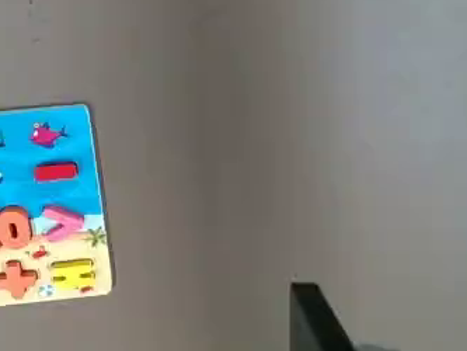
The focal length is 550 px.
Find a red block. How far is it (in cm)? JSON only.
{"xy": [55, 170], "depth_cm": 43.0}
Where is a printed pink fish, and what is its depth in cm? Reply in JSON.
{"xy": [45, 136], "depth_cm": 42.4}
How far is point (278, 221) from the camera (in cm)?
46.6
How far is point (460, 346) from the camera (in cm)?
52.7
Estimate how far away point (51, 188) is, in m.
0.438
